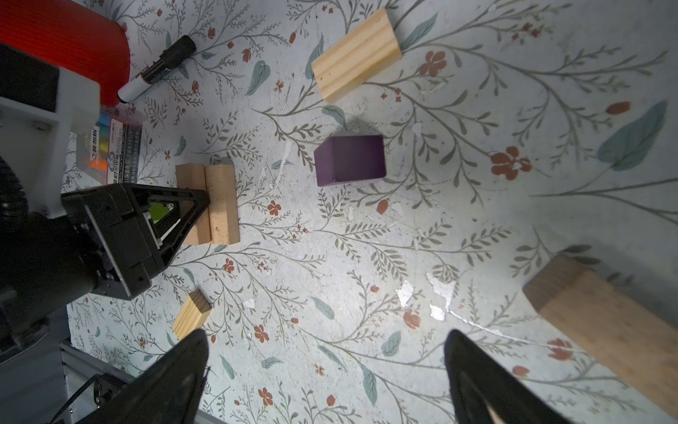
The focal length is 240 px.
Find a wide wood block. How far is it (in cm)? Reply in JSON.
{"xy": [363, 53], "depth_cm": 16.2}
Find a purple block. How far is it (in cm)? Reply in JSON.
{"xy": [349, 158], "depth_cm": 16.5}
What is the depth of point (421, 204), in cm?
16.6
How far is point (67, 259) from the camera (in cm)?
14.0
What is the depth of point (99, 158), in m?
0.336
